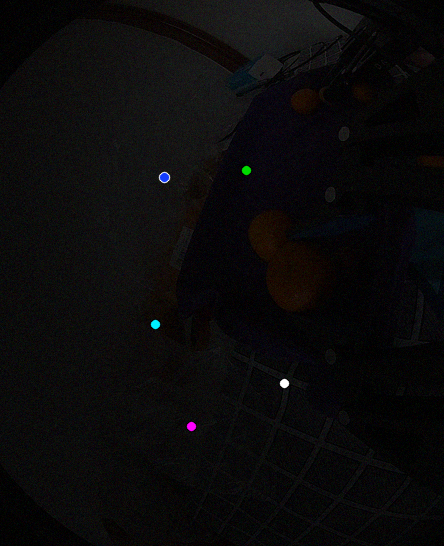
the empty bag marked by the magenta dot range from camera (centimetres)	16.7
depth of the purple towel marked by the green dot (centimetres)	24.7
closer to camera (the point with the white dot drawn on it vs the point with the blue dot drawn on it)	point with the white dot drawn on it
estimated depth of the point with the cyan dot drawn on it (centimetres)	27.9
